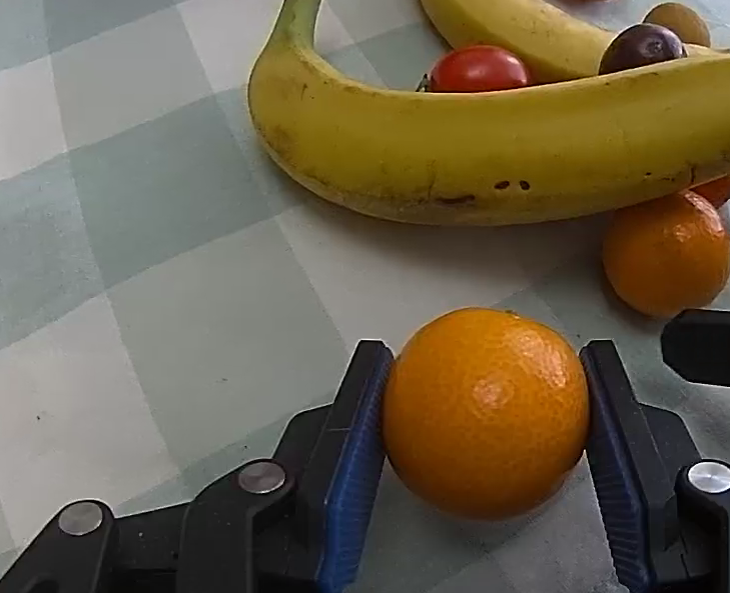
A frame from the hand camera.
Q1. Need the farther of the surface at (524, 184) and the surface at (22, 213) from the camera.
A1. the surface at (22, 213)

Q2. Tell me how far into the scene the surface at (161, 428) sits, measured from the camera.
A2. about 150 millimeters

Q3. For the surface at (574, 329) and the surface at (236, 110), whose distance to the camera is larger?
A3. the surface at (236, 110)

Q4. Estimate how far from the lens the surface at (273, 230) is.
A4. about 174 millimeters

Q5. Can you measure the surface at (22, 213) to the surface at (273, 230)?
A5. about 83 millimeters

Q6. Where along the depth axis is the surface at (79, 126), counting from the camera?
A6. about 188 millimeters

